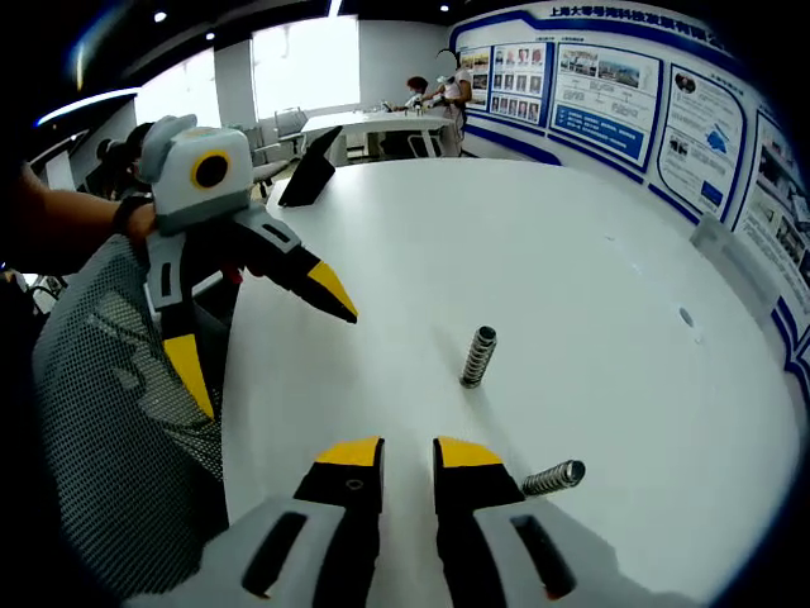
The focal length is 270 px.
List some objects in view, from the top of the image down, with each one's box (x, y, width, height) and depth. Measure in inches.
1. gray office chair: [275, 108, 33, 49], 115.0 in
2. white desk: [301, 111, 153, 55], 65.3 in
3. gray office chair: [243, 127, 48, 71], 71.4 in

